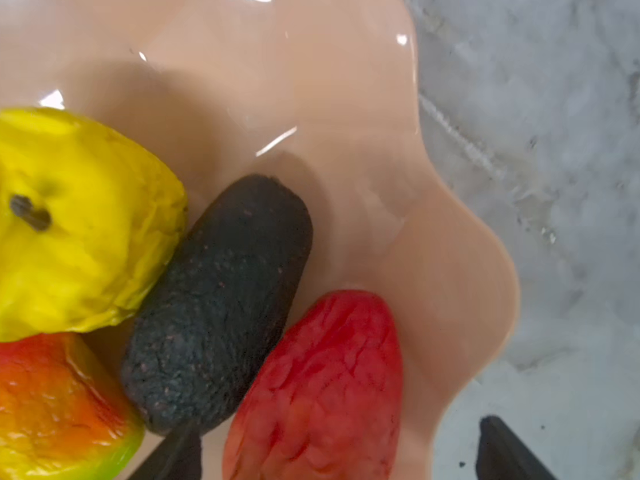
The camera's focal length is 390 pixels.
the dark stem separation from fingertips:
0.094 meters.
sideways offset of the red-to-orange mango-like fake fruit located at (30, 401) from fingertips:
0.095 meters left.
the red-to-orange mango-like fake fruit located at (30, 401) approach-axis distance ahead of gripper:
0.022 meters.
